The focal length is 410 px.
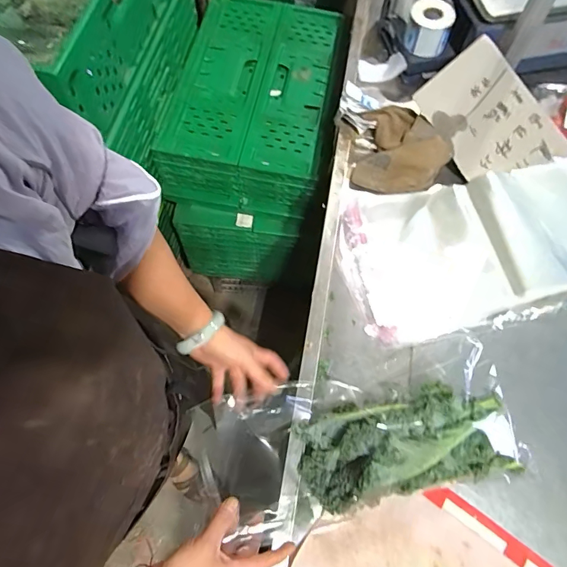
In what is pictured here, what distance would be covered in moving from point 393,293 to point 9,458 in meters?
0.572

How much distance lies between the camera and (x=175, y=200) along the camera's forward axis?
3.308ft

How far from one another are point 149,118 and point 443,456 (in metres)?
0.847

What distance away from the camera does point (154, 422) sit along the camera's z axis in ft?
1.232

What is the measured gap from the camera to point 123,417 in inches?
12.33

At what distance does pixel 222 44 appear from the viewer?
1051 millimetres

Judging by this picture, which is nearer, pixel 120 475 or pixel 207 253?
pixel 120 475

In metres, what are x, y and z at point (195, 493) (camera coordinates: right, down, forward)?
(-0.256, 0.615, 1.185)

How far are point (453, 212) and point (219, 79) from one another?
65.5 centimetres

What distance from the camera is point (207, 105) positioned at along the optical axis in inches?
38.11

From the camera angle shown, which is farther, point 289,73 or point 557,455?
point 289,73

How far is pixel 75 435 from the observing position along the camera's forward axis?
268 millimetres

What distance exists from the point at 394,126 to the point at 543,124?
0.914 ft

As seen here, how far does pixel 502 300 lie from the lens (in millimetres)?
690

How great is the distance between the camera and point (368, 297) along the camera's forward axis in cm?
68.2

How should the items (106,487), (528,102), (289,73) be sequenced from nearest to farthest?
(106,487), (528,102), (289,73)

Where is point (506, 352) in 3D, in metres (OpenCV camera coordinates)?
(0.366, 0.113, 0.661)

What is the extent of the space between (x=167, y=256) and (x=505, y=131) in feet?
2.223

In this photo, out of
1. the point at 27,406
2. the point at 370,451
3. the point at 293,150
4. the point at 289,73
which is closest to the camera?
the point at 27,406

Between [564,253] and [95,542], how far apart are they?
0.792m

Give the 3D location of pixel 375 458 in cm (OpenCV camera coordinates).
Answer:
(11.6, 21.9, 50.3)

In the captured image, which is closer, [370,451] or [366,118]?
[370,451]

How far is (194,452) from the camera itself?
120.8 centimetres
